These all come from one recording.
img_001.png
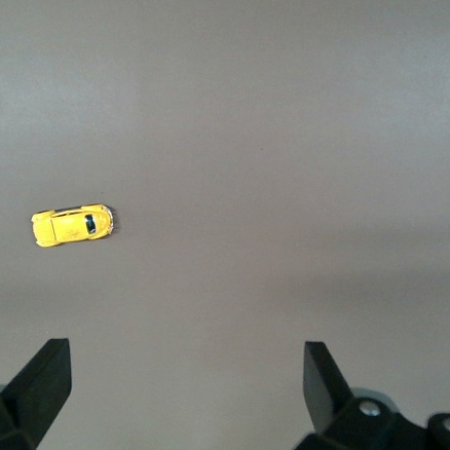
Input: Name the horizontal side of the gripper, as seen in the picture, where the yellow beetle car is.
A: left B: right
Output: A: left
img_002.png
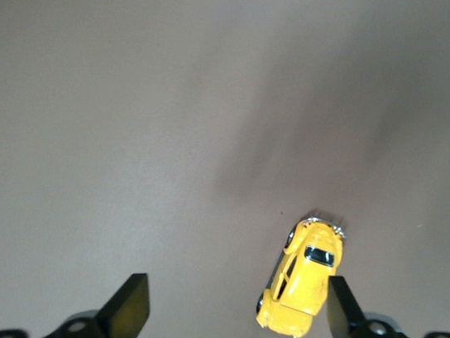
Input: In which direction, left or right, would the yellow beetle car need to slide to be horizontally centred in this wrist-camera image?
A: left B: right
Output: A: left
